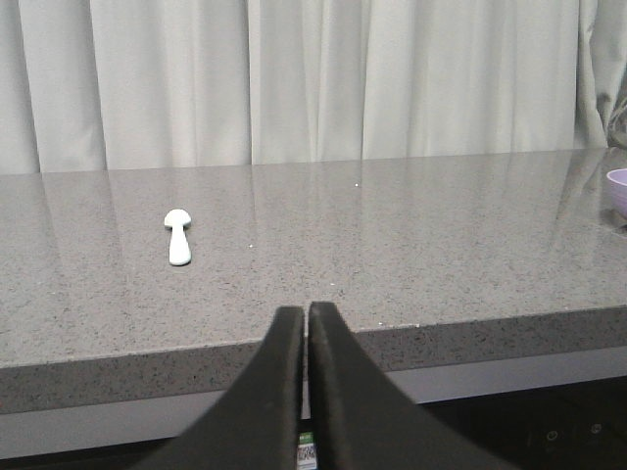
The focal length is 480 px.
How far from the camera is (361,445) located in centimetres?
6.4

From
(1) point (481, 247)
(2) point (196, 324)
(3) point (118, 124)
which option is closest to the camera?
(2) point (196, 324)

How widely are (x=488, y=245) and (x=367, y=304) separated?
196mm

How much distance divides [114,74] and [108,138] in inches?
4.57

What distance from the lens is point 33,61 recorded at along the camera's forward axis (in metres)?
0.85

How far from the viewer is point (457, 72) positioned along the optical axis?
986 millimetres

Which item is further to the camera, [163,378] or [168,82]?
[168,82]

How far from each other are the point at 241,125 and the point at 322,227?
422 millimetres

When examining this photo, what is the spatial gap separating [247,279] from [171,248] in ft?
0.35

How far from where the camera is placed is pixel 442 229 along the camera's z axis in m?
0.58

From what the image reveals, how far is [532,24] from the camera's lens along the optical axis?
98.3cm

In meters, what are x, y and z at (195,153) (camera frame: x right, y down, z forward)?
(-0.210, -0.120, 0.949)

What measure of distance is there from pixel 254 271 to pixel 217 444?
1.367 feet

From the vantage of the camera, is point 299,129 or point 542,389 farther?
point 299,129

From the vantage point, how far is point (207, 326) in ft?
1.26

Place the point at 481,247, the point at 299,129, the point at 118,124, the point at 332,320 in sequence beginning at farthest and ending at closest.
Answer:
1. the point at 299,129
2. the point at 118,124
3. the point at 481,247
4. the point at 332,320

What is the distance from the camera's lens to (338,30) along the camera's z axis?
0.92 meters

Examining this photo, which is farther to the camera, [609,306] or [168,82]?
[168,82]

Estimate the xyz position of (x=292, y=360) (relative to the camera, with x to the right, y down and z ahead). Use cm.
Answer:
(-0.2, 2.7, 9.0)

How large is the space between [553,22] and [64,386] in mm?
1048

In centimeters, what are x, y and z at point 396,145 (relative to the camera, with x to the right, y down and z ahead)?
(19.1, -14.2, 99.7)

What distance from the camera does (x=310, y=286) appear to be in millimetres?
446

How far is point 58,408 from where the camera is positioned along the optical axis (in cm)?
35.6
